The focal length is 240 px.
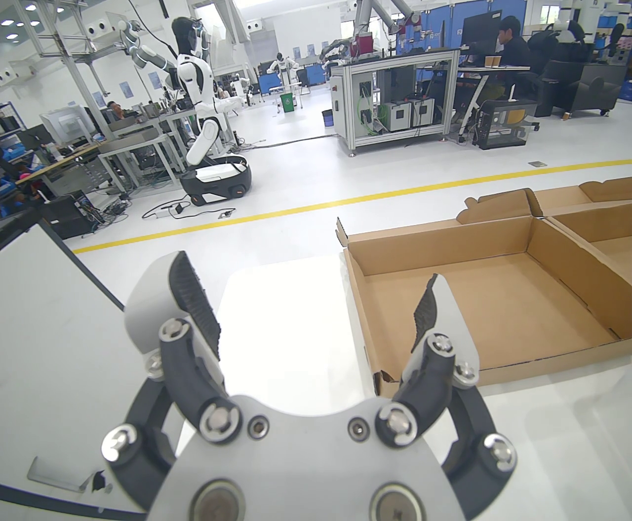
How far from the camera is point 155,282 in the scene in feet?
0.283

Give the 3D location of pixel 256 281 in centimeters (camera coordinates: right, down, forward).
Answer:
(-10.2, 3.5, 46.0)

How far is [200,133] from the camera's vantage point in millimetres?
2210

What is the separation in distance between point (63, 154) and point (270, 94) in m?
5.014

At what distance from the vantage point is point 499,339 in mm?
287

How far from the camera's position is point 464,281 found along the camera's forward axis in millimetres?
369

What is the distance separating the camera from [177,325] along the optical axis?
8.0cm

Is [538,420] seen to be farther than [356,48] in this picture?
No

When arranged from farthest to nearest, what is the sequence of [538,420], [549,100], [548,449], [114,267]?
[549,100], [114,267], [538,420], [548,449]

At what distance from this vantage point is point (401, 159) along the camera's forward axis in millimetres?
2506

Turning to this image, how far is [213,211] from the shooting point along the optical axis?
2.374 m

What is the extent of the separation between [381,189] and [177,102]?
226.8 centimetres

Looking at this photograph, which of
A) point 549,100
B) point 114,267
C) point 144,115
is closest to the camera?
point 114,267

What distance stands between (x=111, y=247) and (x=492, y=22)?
164.24 inches

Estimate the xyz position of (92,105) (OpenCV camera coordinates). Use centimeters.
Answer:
(-286.9, -210.2, 287.9)

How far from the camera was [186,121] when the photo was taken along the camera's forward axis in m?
3.158

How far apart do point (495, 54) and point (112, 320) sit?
3.579 m

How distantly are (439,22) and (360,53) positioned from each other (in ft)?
3.291

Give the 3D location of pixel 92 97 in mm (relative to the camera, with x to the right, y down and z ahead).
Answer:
(-2866, -2206, 2853)

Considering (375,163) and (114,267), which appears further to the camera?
(375,163)

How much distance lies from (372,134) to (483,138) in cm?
116.4

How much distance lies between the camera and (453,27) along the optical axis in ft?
7.727
